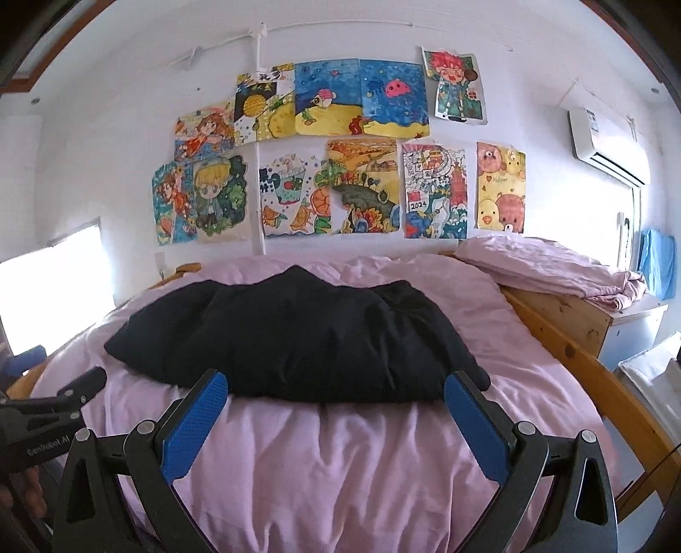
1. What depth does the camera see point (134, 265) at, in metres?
Around 1.039 metres.
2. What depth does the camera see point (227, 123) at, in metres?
Around 0.793 metres.
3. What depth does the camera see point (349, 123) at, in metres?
Around 0.791 metres.
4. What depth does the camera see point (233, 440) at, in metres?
Around 0.227 metres.
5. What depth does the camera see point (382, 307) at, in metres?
Around 0.338 metres.
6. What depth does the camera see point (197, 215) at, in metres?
Around 0.938 metres.
